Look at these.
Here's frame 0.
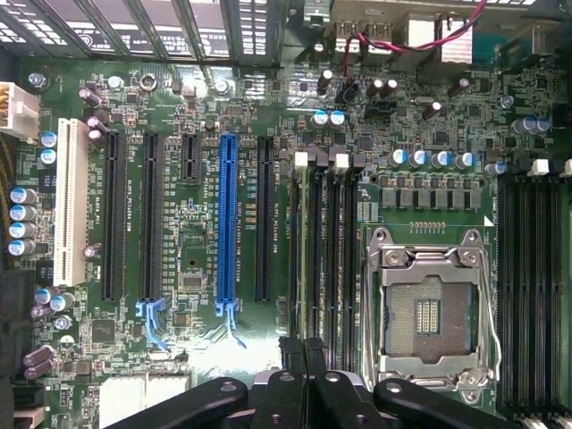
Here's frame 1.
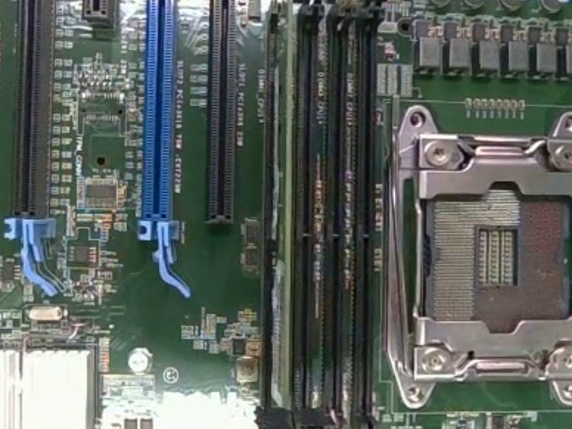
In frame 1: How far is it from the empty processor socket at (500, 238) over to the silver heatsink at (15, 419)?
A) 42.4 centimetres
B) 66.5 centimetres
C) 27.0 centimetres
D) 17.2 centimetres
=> D
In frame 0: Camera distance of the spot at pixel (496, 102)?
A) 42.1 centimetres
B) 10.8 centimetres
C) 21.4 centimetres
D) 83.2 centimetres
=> C
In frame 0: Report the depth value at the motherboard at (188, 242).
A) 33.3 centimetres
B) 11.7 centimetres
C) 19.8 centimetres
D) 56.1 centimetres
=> C
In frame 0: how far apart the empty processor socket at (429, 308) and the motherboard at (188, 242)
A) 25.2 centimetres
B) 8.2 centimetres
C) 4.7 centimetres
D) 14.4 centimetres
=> D
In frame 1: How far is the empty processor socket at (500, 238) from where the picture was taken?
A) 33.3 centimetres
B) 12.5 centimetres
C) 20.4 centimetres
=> C
